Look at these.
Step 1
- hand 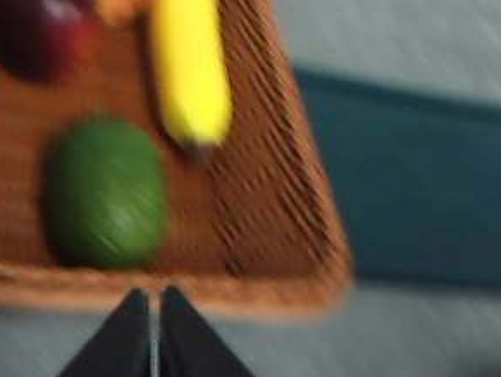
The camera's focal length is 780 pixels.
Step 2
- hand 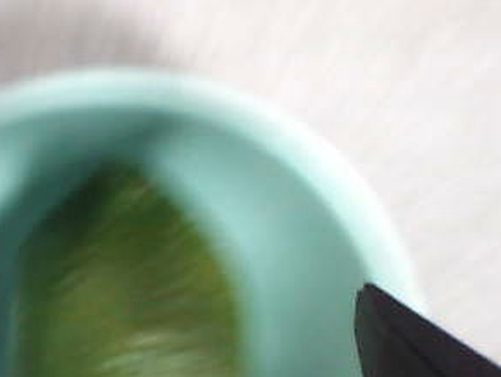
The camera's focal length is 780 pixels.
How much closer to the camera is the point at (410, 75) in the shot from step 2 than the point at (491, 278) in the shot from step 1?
11.0 inches
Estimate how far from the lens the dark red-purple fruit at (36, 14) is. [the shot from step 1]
14.5 inches
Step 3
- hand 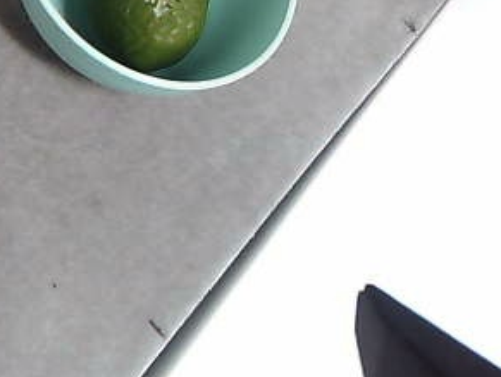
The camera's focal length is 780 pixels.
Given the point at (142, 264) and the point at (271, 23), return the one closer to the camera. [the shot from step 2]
the point at (142, 264)
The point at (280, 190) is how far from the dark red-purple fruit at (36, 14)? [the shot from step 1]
5.9 inches
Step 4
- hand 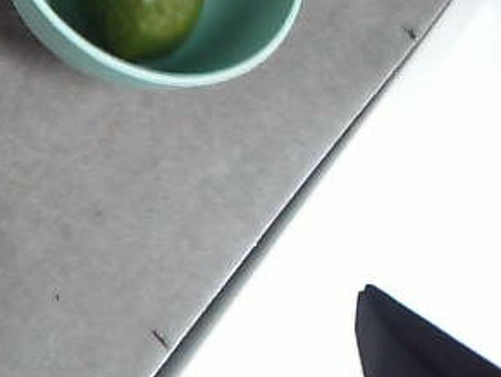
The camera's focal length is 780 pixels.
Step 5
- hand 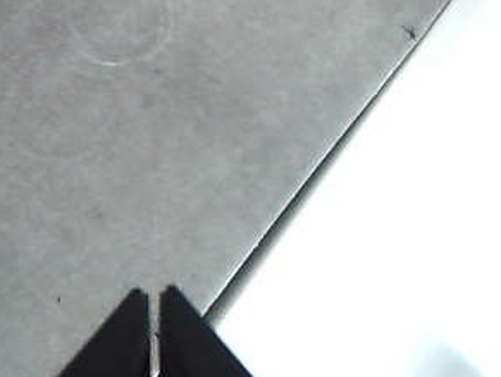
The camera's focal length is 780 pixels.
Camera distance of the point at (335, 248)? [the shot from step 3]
14.7 inches
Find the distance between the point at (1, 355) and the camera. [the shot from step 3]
11.3 inches
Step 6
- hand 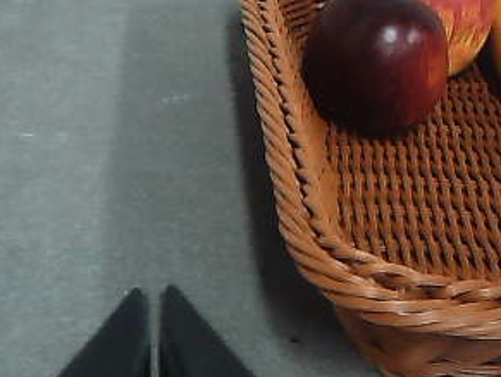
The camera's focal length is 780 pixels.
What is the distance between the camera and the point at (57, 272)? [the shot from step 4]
12.0 inches
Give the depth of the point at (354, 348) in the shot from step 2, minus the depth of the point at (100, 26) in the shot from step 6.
-11.1 inches
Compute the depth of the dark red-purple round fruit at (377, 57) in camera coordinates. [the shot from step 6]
13.2 inches
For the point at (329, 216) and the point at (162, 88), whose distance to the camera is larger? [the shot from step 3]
the point at (329, 216)
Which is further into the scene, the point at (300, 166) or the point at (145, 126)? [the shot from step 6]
the point at (145, 126)
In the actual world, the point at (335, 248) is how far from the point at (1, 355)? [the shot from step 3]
6.3 inches
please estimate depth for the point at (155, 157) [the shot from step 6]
13.9 inches
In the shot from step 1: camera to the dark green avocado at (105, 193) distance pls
12.9 inches
